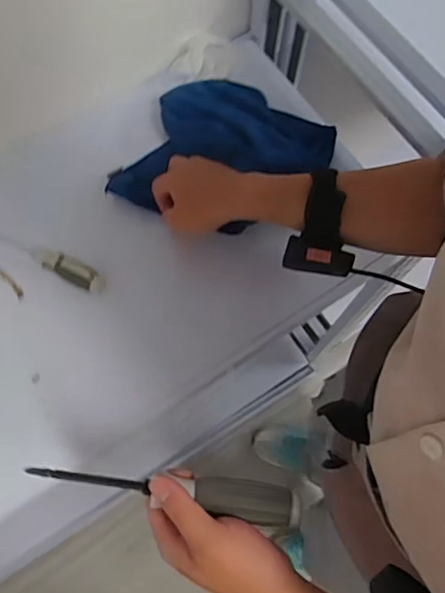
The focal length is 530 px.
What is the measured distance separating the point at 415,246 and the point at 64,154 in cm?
49.5

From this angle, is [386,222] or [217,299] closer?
[386,222]

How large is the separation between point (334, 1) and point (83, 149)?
15.56 inches

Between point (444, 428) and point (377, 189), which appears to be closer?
point (444, 428)

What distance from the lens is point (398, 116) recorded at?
62.2 cm

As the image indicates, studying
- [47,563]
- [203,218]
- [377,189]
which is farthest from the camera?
[47,563]

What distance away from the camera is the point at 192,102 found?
0.666 m

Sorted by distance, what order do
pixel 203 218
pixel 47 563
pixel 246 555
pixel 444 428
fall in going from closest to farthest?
pixel 444 428 → pixel 246 555 → pixel 203 218 → pixel 47 563

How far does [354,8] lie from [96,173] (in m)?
0.415

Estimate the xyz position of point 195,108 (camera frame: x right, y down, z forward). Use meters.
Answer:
(-0.034, -0.238, 0.656)

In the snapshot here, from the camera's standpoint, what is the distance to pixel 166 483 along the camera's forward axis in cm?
38.3

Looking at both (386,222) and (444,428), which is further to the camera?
(386,222)

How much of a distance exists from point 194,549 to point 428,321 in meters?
0.222

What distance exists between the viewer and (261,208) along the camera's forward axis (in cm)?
55.6

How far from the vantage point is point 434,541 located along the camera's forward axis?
0.348 m

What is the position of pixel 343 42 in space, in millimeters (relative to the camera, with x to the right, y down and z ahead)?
(152, -319, 654)

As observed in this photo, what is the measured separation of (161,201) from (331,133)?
25.6 cm

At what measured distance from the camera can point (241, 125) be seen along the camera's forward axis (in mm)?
653

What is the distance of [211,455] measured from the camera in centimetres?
143.0

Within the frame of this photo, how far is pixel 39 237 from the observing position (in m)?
0.758

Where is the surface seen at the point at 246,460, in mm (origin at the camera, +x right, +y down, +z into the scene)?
(64, 447, 1450)

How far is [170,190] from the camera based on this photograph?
601 millimetres

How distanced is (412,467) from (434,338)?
8.7cm
